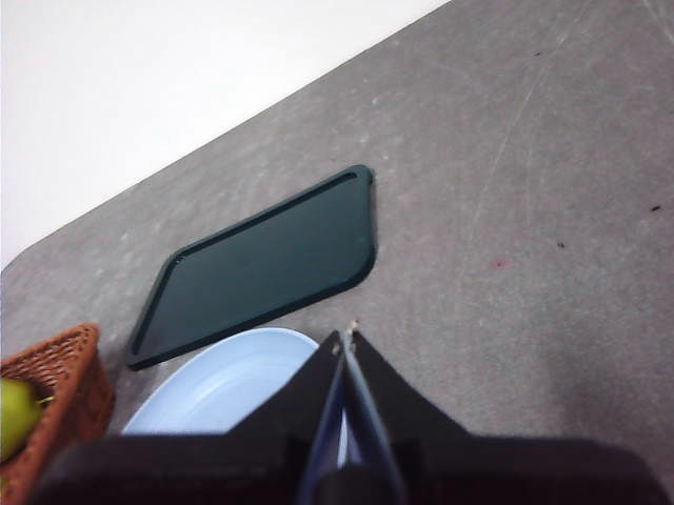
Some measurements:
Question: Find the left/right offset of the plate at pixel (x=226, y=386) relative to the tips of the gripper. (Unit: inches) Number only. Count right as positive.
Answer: -3.5

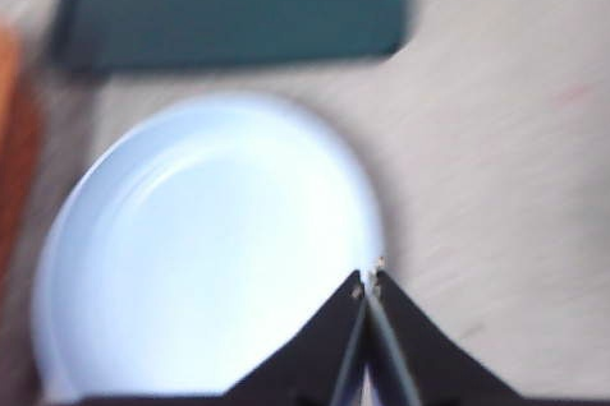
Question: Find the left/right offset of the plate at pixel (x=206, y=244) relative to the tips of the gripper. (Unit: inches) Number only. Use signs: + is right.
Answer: -3.9

